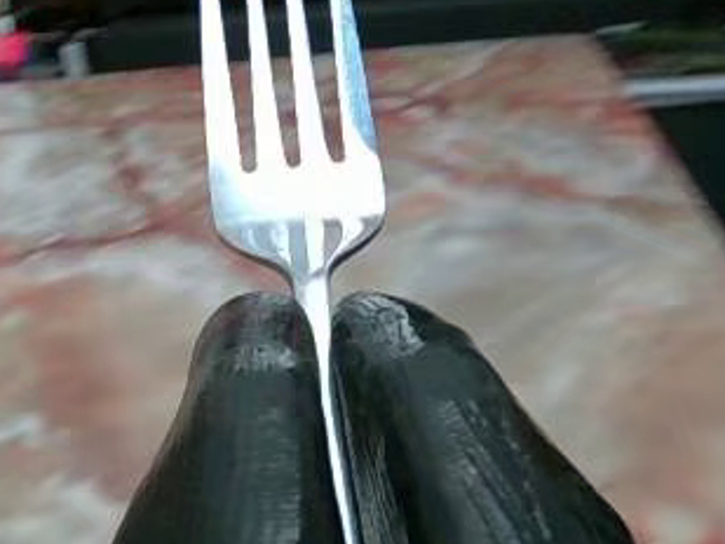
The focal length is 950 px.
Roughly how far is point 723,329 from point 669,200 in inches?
5.10

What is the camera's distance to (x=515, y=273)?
18.99 inches

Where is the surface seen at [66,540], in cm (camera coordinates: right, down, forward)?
(-10.8, 9.8, 33.1)

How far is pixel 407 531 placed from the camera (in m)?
0.07

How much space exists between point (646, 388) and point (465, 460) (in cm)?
34.4

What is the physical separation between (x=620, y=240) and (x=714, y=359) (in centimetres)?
10.8

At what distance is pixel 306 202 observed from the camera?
126 mm

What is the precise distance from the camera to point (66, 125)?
76.0 cm

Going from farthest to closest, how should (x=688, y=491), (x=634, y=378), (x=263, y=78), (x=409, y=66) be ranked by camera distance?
(x=409, y=66), (x=634, y=378), (x=688, y=491), (x=263, y=78)

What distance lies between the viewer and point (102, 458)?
0.37 m

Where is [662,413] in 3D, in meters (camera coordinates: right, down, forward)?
(0.112, 0.054, 0.382)

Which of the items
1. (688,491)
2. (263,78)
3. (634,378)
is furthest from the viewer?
(634,378)

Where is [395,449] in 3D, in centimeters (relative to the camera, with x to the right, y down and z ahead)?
(0.2, 1.3, 7.3)

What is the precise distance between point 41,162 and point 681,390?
47.4 centimetres

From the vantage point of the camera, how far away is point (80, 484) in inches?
14.12

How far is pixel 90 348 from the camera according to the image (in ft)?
1.46

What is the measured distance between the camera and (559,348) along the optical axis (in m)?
0.42

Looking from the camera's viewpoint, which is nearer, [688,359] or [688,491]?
[688,491]

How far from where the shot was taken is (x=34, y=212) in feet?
1.94

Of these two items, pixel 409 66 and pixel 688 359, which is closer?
pixel 688 359

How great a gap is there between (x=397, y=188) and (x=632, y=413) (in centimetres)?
24.0

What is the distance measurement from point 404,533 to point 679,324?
39.0 cm
